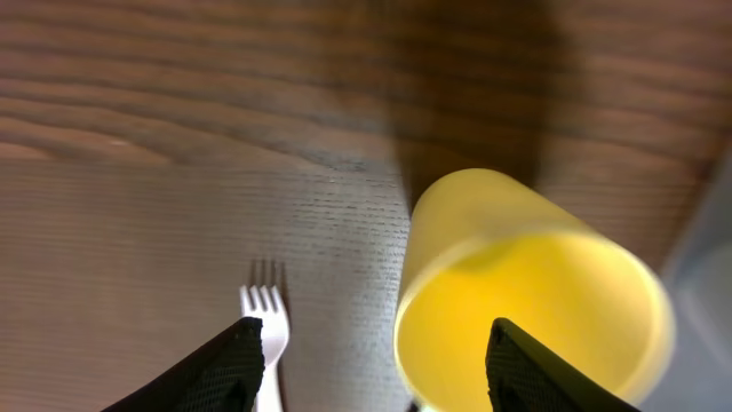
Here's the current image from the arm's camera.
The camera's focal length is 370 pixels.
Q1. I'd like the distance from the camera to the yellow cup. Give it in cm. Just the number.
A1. 16.7

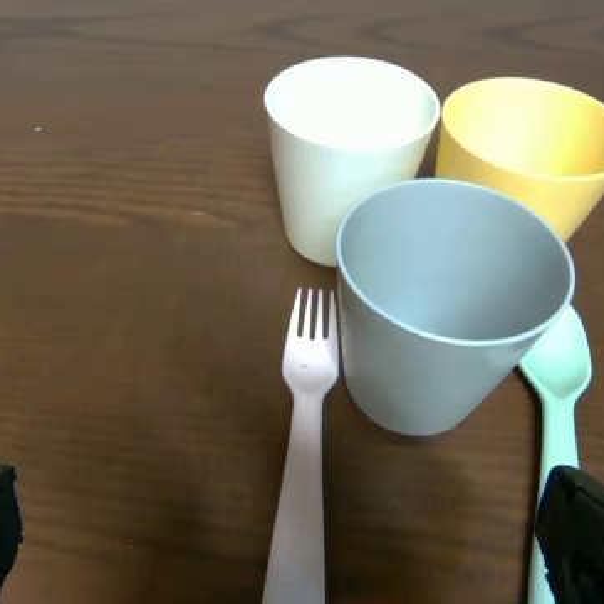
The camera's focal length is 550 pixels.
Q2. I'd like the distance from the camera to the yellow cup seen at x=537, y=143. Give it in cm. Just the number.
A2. 25.8

